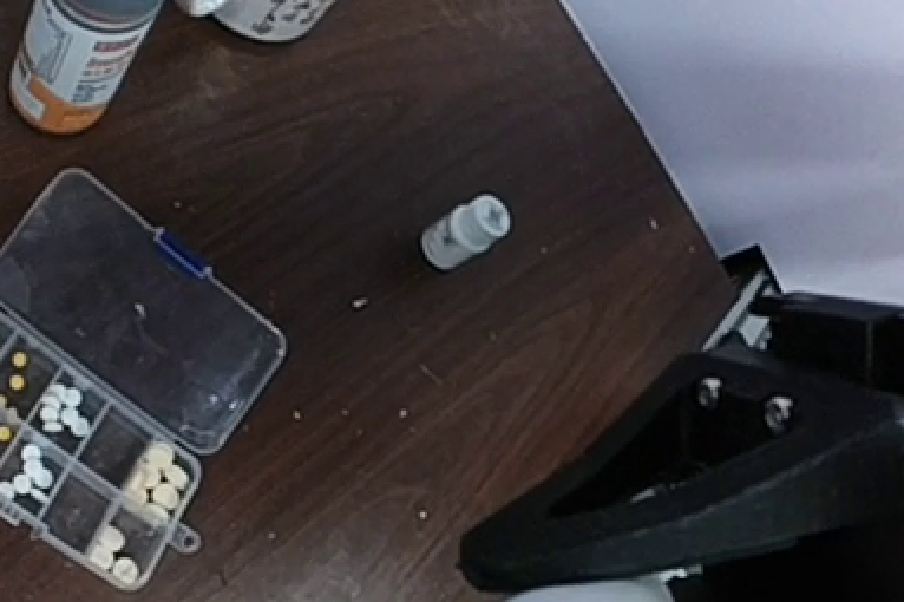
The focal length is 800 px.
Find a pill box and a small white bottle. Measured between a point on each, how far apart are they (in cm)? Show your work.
Pill box: pixel (102, 312), depth ≈ 30.7 cm
Small white bottle: pixel (475, 227), depth ≈ 43.6 cm
Gap across the image ≈ 16.3 cm
Depth gap = 43.6 - 30.7 = 12.9 cm
Straight-line distance = √(gap across the image² + depth gap²) = √(16.3² + 12.9²) = 20.8 cm
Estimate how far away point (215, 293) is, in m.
0.353
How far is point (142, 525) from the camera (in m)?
0.299
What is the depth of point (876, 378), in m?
0.154
